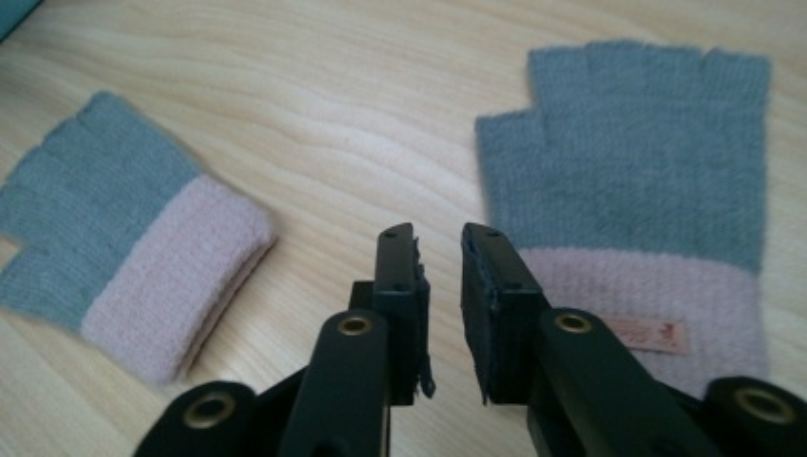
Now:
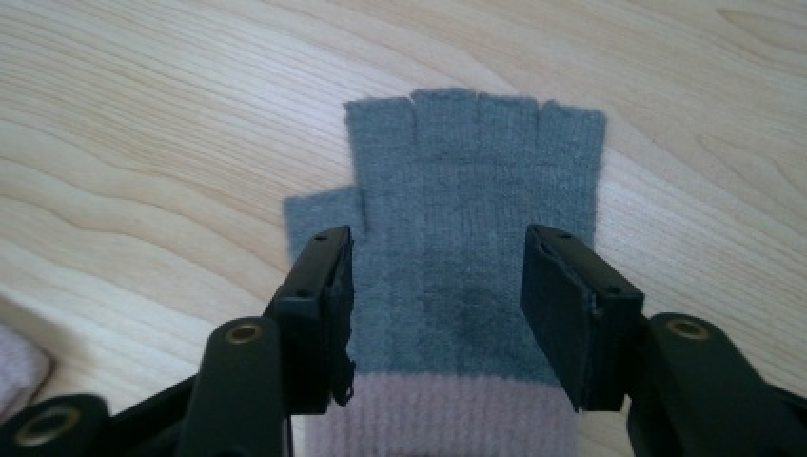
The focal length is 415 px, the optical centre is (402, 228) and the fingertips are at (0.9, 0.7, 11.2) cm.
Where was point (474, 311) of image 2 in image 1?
[653, 204]
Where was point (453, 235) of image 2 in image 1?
[630, 146]
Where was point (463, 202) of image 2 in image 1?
[636, 123]
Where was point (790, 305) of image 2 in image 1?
out of view
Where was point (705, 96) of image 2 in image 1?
out of view
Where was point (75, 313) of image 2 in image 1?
[292, 203]
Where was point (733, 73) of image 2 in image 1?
out of view
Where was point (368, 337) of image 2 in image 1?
[554, 222]
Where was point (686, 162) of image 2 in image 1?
out of view
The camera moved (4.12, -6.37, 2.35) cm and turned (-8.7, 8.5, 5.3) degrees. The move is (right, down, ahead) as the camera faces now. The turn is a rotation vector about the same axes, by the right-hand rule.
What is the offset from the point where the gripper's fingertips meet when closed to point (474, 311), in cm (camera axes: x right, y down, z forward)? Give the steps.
In image 1: (653, 204)
Lens distortion: small
With the camera's turn undone = (653, 204) rotated by (8.7, -8.5, -5.3) degrees = (574, 124)
Parallax in y = 124 - 311 = -187 px
Pixels from centre = 124 - 228 = -104 px
Depth = (focal length * move down - pixels from centre * move ahead) / parallax = (415 * (-6.37) - (-104) * 2.35) / (-187) = (-2643.55 - (-244.4)) / (-187) = -2399.15 / (-187) = 12.8 cm
Right of the camera = (x - centre x) * depth / focal length = (474 - 402) * 12.8 / 415 = 2.2 cm
Down from the camera = (y - centre y) * depth / focal length = (311 - 228) * 12.8 / 415 = 2.6 cm
From the fingertips = (right, down, depth) - fingertips = (2.2, 2.6, 12.8) - (0.9, 0.7, 11.2) = (1.3, 1.9, 1.6) cm
Between the fingers? no
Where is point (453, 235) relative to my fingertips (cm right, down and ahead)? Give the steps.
In image 1: (630, 146)
Lens distortion: small
With the camera's turn undone = (630, 146) rotated by (8.7, -8.5, -5.3) degrees = (552, 68)
Parallax in y = 68 - 235 = -167 px
Pixels from centre = 68 - 228 = -160 px
Depth = (focal length * move down - pixels from centre * move ahead) / parallax = (415 * (-6.37) - (-160) * 2.35) / (-167) = (-2643.55 - (-376)) / (-167) = -2267.55 / (-167) = 13.6 cm
Right of the camera = (x - centre x) * depth / focal length = (453 - 402) * 13.6 / 415 = 1.7 cm
Down from the camera = (y - centre y) * depth / focal length = (235 - 228) * 13.6 / 415 = 0.2 cm
From the fingertips = (right, down, depth) - fingertips = (1.7, 0.2, 13.6) - (0.9, 0.7, 11.2) = (0.8, -0.5, 2.4) cm
Between the fingers? no
